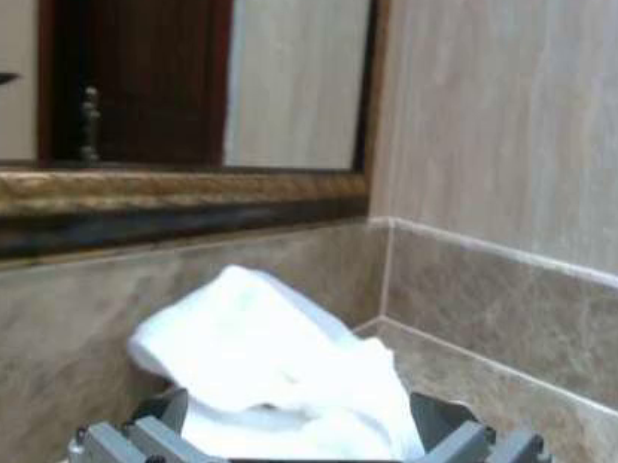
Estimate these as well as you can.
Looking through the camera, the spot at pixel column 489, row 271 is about 69.1 cm away.
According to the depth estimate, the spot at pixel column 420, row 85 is 75.0 cm from the camera.
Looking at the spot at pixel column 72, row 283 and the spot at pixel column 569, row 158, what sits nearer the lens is the spot at pixel column 72, row 283.
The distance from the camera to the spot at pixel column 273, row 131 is 89.7 cm.
